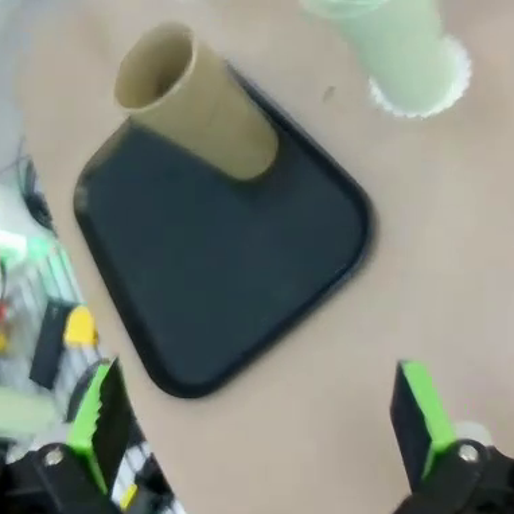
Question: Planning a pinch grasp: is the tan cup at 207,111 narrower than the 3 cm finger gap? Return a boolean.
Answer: False

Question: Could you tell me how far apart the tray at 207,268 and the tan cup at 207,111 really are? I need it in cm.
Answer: Roughly 16.1 cm in a straight line.

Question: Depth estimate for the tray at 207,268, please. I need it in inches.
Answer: It's 18.4 in away.

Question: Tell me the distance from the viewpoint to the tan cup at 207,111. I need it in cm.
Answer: 36.7 cm.

